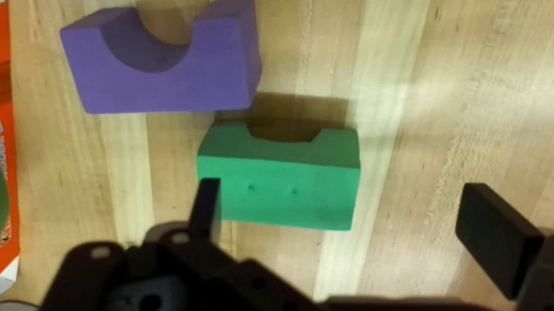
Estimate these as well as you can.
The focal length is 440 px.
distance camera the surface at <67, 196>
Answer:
0.268 metres.
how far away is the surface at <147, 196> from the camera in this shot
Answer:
0.260 metres.
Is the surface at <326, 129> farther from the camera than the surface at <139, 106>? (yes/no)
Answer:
Yes.
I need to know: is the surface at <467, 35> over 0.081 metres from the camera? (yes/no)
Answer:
Yes.
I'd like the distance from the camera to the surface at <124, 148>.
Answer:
0.245 metres.
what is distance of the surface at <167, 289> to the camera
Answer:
0.110 metres.
